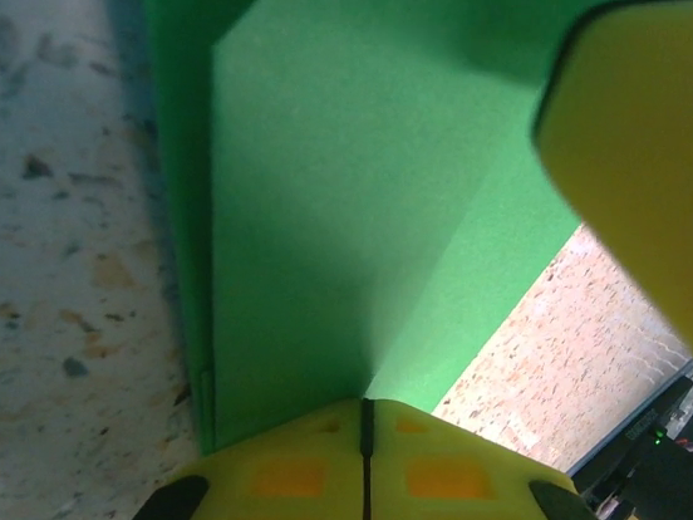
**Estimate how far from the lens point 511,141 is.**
8.2 centimetres

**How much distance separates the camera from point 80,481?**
6.2 centimetres

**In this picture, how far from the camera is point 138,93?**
4.3 centimetres

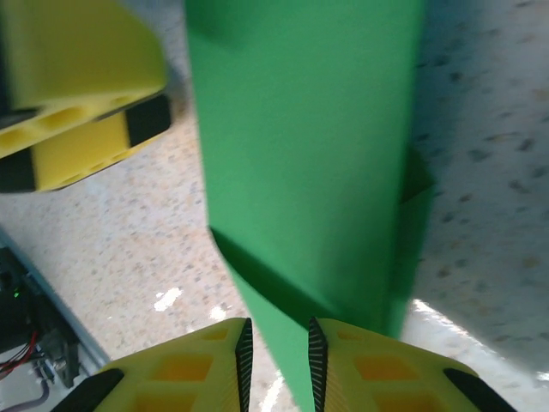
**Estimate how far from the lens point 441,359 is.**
6.6 centimetres

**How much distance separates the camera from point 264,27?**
11.3 centimetres

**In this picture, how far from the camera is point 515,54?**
7.8 centimetres

